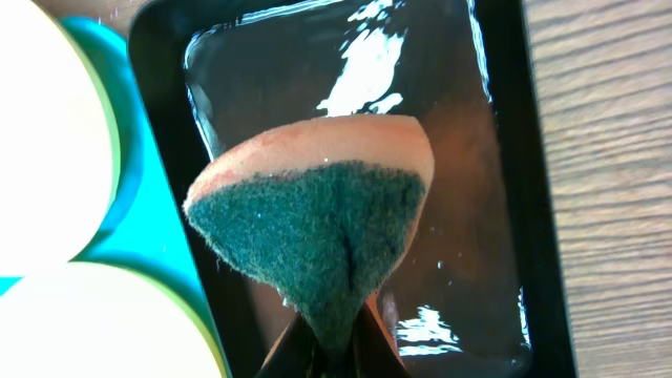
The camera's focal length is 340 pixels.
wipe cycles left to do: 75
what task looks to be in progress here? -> Handling a cloth over a tray
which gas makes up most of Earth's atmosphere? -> Nitrogen
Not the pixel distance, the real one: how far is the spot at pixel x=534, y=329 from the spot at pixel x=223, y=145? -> 0.222 m
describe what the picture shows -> A dark gripper at the bottom edge holds a teal and pinkish-orange cloth-like item over a shiny black tray on a wood-grain surface, with two white round-edged items and something bright turquoise on the left.
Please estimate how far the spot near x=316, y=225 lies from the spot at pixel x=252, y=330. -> 0.186 m
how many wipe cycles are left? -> There are 75 wipe cycles left.
